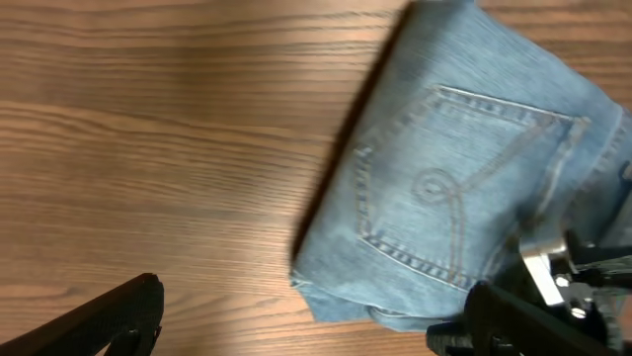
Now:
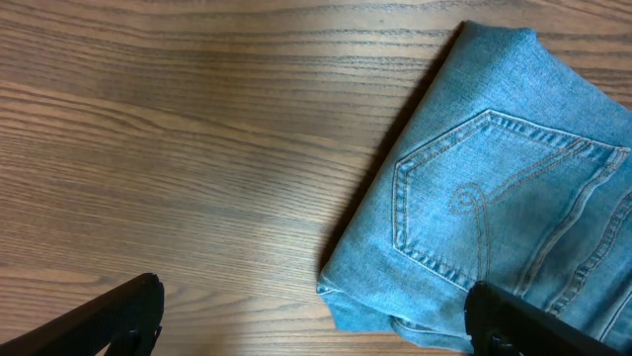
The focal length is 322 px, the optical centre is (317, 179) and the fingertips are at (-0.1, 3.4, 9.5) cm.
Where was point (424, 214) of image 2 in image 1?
[386, 201]
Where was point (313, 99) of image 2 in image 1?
[266, 90]
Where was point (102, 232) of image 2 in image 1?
[65, 243]
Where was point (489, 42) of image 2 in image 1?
[432, 16]
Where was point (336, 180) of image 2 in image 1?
[299, 171]
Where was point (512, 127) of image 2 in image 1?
[472, 104]
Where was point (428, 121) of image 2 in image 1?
[381, 103]
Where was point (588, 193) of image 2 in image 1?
[555, 169]
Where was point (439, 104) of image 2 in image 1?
[391, 85]
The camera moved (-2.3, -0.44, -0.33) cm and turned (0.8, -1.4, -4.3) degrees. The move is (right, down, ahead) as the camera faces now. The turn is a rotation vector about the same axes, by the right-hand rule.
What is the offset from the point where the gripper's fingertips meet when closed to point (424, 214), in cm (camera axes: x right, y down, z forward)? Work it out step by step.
Same point in image 1: (386, 201)
Lens distortion: small
Without the rotation = (386, 201) rotated by (-0.8, 1.4, 4.3) degrees = (392, 211)
Shift in x = 392 - 424 = -32 px
Pixels from centre = 392 - 317 = 75 px
Depth = (focal length * move right - pixels from centre * move ahead) / shift = (322 * (-2.3) - 75 * (-0.33)) / (-32) = (-740.6 - (-24.75)) / (-32) = -715.85 / (-32) = 22.4 cm
Right of the camera = (x - centre x) * depth / focal length = (424 - 317) * 22.4 / 322 = 7.4 cm
Down from the camera = (y - centre y) * depth / focal length = (214 - 179) * 22.4 / 322 = 2.4 cm
Offset = (right, down, depth) - fingertips = (7.4, 2.4, 22.4) - (-0.1, 3.4, 9.5) = (7.5, -1.0, 12.9) cm
Between the fingers? no
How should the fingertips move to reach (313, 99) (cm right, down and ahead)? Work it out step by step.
Same point in image 1: (266, 90)
Lens distortion: small
Without the rotation = (266, 90) rotated by (-0.8, 1.4, 4.3) degrees = (281, 92)
Shift in x = 281 - 313 = -32 px
Pixels from centre = 281 - 317 = -36 px
Depth = (focal length * move right - pixels from centre * move ahead) / shift = (322 * (-2.3) - (-36) * (-0.33)) / (-32) = (-740.6 - 11.88) / (-32) = -752.48 / (-32) = 23.5 cm
Right of the camera = (x - centre x) * depth / focal length = (313 - 317) * 23.5 / 322 = -0.3 cm
Down from the camera = (y - centre y) * depth / focal length = (99 - 179) * 23.5 / 322 = -5.8 cm
Offset = (right, down, depth) - fingertips = (-0.3, -5.8, 23.5) - (-0.1, 3.4, 9.5) = (-0.2, -9.2, 14.0) cm
Between the fingers? no
